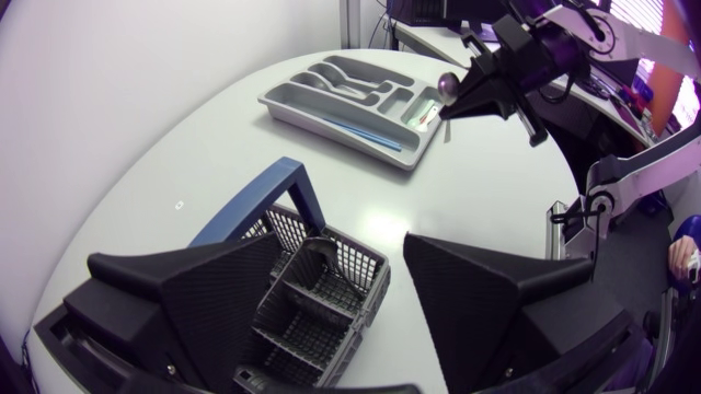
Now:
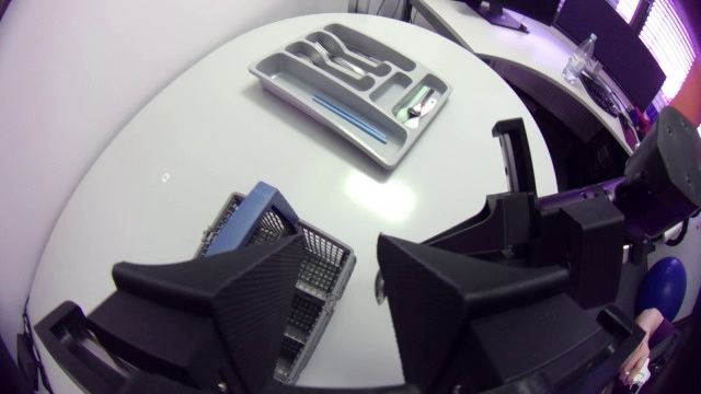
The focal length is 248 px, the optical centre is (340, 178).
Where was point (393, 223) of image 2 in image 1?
[423, 221]
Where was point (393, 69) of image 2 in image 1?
[394, 86]
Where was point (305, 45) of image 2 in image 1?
[308, 75]
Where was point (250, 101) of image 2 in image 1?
[262, 130]
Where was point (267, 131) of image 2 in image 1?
[283, 154]
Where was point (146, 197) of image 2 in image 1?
[159, 226]
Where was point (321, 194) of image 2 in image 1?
[345, 203]
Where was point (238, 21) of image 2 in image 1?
[240, 63]
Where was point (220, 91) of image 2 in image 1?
[231, 124]
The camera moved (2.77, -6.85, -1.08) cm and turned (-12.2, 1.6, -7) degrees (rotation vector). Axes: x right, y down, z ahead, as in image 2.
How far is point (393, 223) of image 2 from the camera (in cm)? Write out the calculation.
Match in image 1: (423, 221)
Lens distortion: small
Without the rotation = (423, 221) rotated by (12.2, -1.6, 7) degrees = (411, 177)
Parallax in y = 177 - 223 = -46 px
Pixels from centre = 177 - 178 = -1 px
Depth = (focal length × move down - pixels from centre × move ahead) / parallax = (248 × (-6.85) - (-1) × (-1.08)) / (-46) = (-1698.8 - 1.08) / (-46) = -1699.88 / (-46) = 37.0 cm
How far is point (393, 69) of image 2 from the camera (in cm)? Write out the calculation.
Match in image 1: (394, 86)
Lens distortion: too large to triangulate
Depth by eye ≈ 48.6 cm
